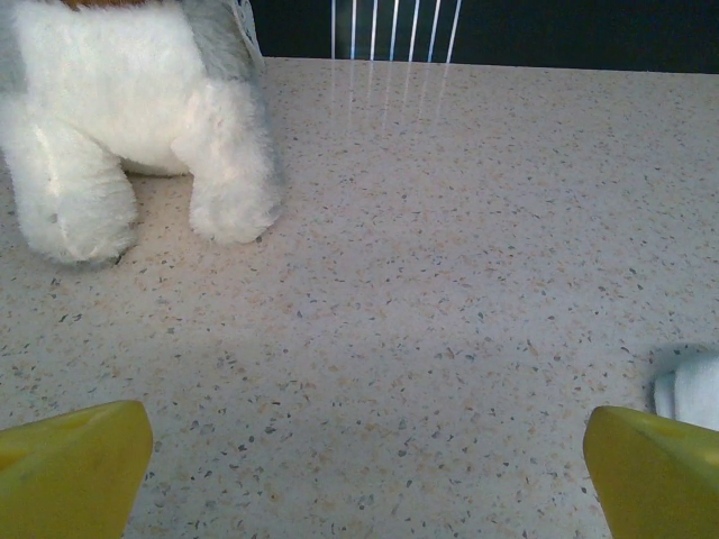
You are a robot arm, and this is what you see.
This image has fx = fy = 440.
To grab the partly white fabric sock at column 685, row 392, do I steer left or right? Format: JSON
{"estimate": "right"}
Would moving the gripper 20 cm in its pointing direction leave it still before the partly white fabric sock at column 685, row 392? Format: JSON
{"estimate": false}
